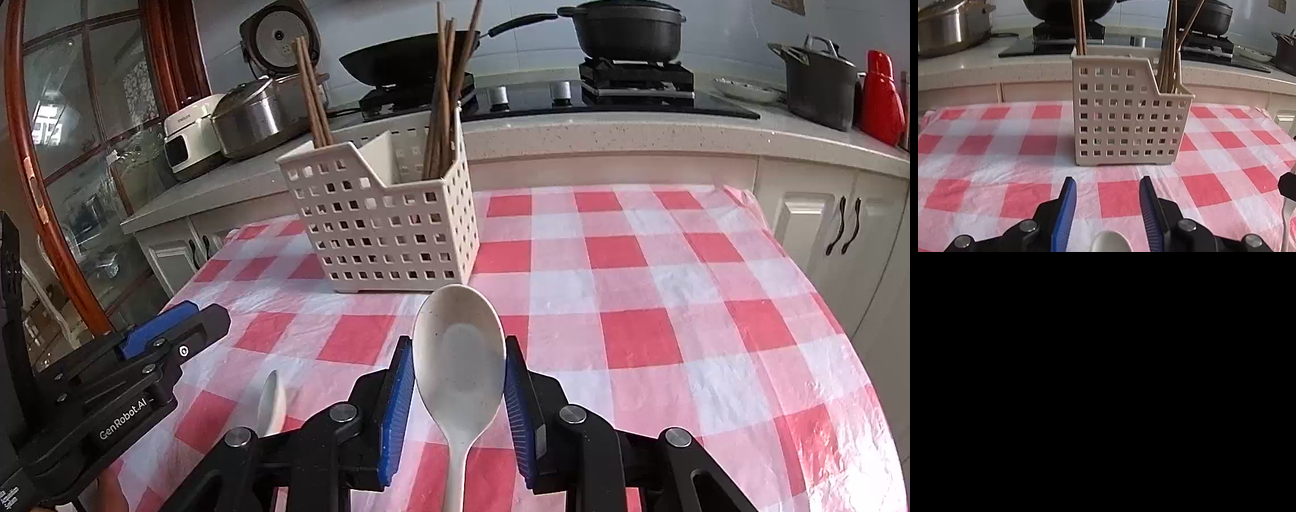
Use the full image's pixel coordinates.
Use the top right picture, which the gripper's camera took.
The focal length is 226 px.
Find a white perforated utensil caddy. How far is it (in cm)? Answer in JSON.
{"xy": [1127, 115], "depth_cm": 26.9}
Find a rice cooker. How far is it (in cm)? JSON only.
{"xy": [949, 24], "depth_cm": 51.6}
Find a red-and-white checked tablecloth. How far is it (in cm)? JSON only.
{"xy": [971, 187], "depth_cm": 24.2}
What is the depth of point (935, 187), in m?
0.230
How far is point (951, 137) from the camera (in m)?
0.338
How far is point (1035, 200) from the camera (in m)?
0.241
